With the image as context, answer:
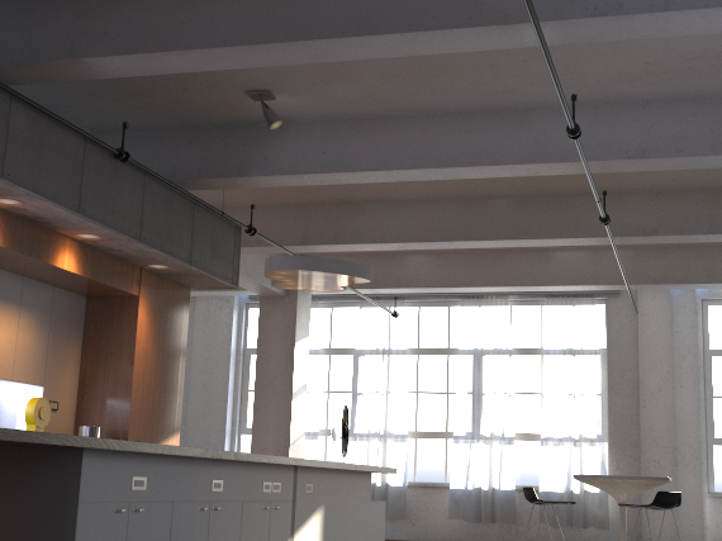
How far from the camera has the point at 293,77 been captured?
900cm

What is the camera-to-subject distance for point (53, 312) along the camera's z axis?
10.1 metres

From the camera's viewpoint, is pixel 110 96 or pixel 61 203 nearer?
pixel 61 203

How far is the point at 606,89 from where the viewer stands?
354 inches

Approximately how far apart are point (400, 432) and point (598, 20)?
12.1 meters

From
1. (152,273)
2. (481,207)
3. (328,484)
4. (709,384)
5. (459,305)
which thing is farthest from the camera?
(459,305)

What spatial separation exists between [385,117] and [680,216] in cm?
380

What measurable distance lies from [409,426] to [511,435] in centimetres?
168

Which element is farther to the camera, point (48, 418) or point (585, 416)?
point (585, 416)

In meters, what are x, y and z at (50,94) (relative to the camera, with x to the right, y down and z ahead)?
(-2.68, -1.52, 9.61)

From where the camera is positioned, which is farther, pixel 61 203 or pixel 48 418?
pixel 48 418

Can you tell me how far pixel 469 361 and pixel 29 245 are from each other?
10155 mm

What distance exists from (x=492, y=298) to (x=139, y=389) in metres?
8.55

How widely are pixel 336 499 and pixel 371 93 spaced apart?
3363 millimetres

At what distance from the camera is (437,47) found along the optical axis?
22.8ft

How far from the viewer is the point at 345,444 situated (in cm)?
1600

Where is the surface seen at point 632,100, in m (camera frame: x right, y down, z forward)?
(2.25, -1.41, 9.23)

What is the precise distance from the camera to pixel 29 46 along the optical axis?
752 cm

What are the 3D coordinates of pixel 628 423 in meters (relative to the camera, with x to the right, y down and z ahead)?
(4.04, 2.30, 17.00)

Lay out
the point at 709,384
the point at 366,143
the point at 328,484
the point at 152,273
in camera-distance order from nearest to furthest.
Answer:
the point at 328,484, the point at 366,143, the point at 152,273, the point at 709,384

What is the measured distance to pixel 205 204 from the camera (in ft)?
34.6

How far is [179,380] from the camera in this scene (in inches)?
444

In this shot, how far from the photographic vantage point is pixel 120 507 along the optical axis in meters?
5.84
